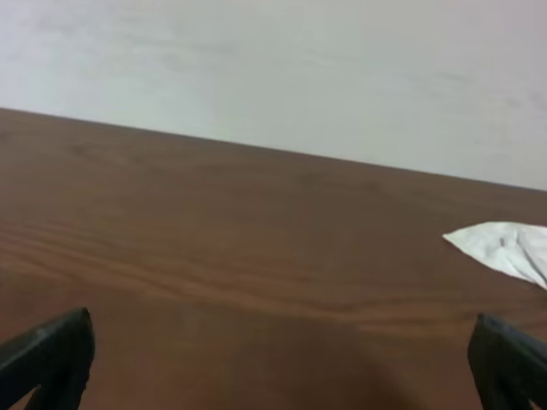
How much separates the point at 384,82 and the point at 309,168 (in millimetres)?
164

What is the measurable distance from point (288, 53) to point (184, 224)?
0.30m

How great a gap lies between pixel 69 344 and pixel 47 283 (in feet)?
0.91

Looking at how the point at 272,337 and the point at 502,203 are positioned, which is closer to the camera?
the point at 272,337

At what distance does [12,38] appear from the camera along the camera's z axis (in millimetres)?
591

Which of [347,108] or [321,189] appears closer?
[321,189]

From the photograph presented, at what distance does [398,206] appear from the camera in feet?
1.64

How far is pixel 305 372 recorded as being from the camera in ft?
0.90

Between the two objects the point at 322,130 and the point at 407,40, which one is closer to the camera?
the point at 407,40

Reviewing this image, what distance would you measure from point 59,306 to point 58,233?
0.332 feet

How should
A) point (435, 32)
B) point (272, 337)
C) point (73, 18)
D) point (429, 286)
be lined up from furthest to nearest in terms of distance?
1. point (73, 18)
2. point (435, 32)
3. point (429, 286)
4. point (272, 337)

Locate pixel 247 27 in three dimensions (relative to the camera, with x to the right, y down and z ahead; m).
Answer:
(-0.036, -0.251, 0.537)

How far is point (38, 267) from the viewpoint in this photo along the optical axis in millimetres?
336

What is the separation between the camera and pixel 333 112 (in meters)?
0.58

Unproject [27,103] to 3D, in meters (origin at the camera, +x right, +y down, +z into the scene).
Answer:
(-0.412, -0.170, 0.644)

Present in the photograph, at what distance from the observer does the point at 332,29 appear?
0.52 metres

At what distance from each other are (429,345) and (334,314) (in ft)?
0.26

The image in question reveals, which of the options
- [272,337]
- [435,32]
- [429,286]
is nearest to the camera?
[272,337]

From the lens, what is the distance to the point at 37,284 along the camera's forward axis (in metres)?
0.32

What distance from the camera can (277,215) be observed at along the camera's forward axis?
1.469 ft

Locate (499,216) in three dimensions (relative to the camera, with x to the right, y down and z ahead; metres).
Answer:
(0.304, 0.016, 0.503)

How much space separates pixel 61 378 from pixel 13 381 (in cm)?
1.6

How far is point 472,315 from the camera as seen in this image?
0.34 meters
